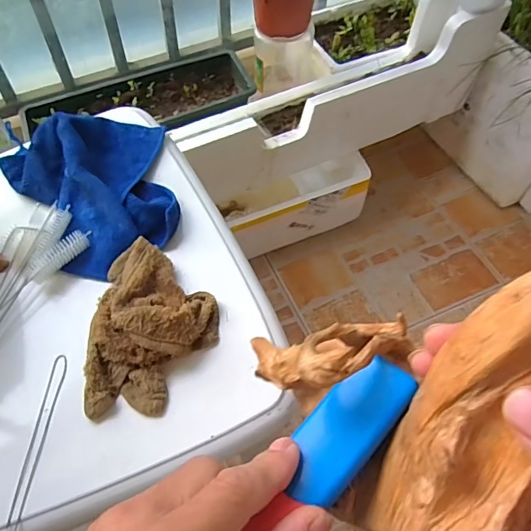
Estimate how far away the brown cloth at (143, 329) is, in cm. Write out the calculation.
Edge pixels: (144, 238), (144, 415)
Real span ≈ 15.5 cm
Apparent span = 415 - 238 = 177 px
Focal length ≈ 460 px
Distance = focal length * real span / apparent span = 460 * 15.5 / 177 = 40.3 cm
